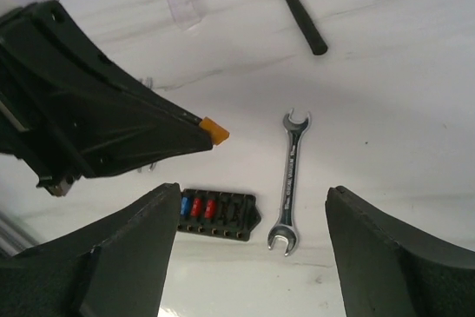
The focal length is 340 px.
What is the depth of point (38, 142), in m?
0.199
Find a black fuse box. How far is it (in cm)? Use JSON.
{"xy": [214, 214], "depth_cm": 37.5}
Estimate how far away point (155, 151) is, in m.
0.217
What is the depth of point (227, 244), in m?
0.387
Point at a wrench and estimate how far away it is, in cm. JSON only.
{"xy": [283, 230], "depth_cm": 36.7}
